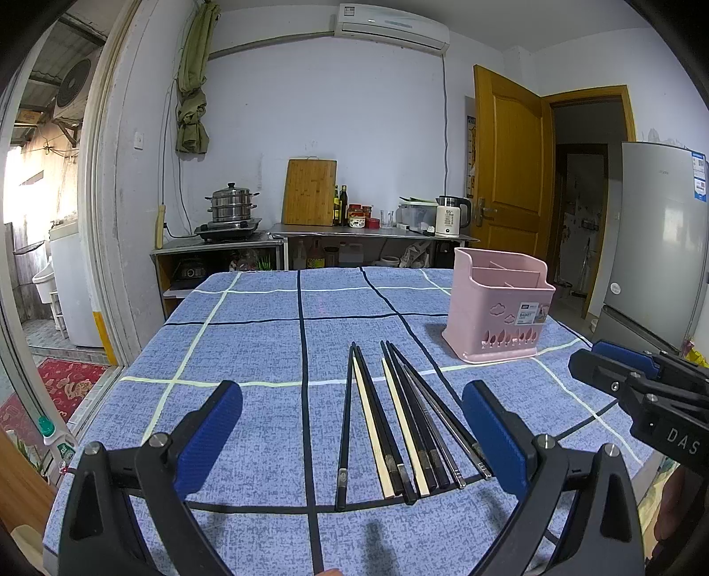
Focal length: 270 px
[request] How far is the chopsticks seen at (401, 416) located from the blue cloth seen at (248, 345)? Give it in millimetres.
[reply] Around 227 millimetres, point to point.
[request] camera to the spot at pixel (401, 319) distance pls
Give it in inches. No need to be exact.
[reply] The spot at pixel (401, 319) sits about 18 inches away.
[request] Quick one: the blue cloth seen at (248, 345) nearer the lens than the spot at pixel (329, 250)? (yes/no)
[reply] Yes.
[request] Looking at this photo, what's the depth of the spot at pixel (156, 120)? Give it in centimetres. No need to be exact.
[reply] It's about 92 centimetres away.
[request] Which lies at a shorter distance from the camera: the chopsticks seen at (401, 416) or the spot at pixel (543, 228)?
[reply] The chopsticks seen at (401, 416) is in front.
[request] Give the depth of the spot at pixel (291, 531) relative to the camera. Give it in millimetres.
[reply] 136 millimetres, roughly.
